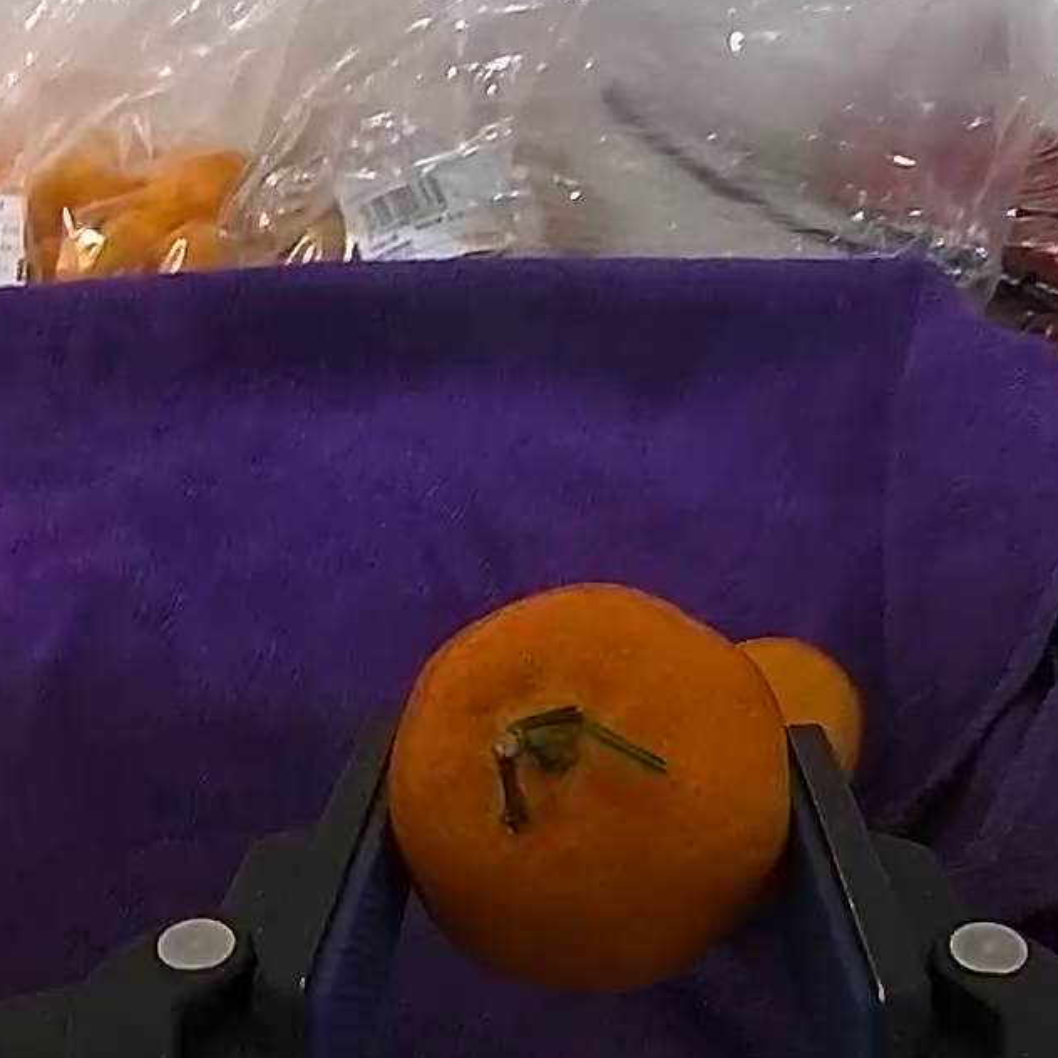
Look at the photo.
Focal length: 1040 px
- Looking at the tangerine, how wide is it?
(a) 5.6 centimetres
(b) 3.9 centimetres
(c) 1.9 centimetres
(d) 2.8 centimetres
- b
